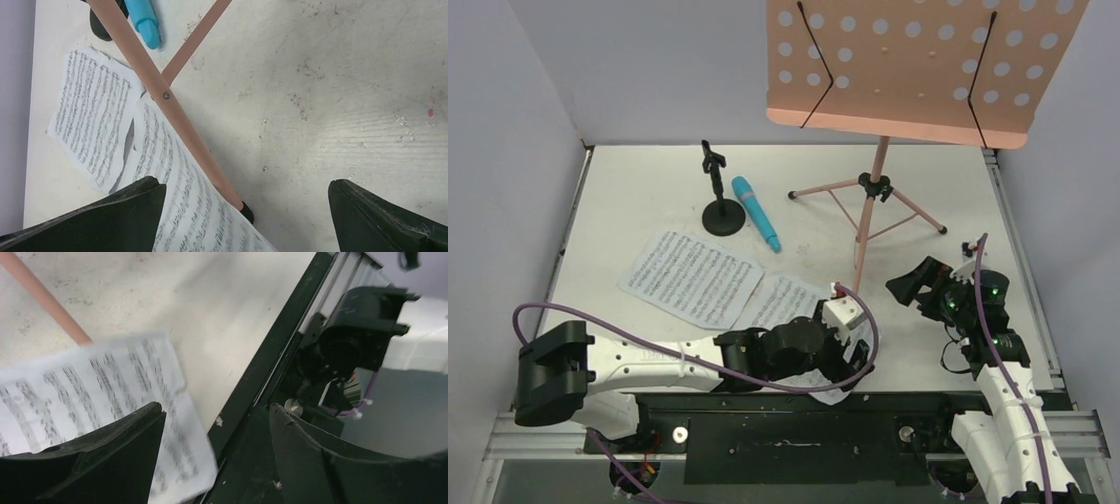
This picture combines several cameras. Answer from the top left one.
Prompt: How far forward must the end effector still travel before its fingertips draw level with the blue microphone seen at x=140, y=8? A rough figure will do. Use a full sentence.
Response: In the gripper's forward direction, the gap from the tips to the blue microphone seen at x=140, y=8 measures 32 centimetres.

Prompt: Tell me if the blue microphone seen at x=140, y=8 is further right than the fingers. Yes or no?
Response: No.

